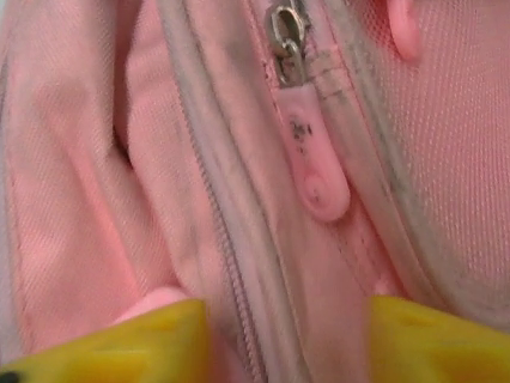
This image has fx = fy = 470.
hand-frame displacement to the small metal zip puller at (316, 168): 7 millimetres right; 24 millimetres up; 20 millimetres forward.
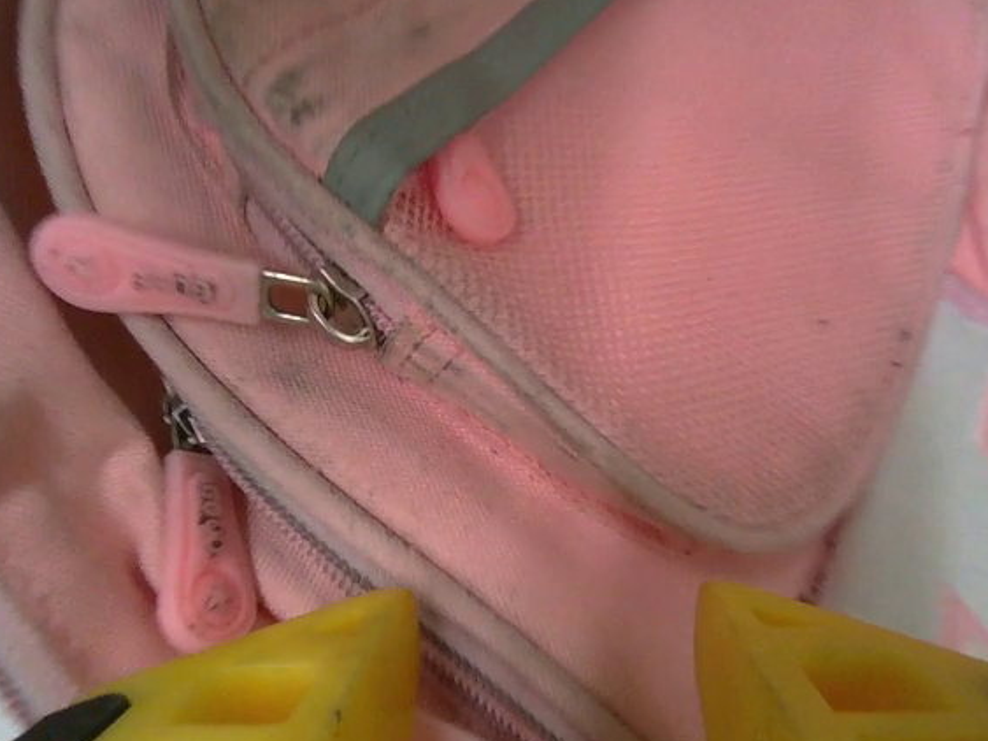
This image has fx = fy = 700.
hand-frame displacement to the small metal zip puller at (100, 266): 61 millimetres left; 43 millimetres up; 21 millimetres forward.
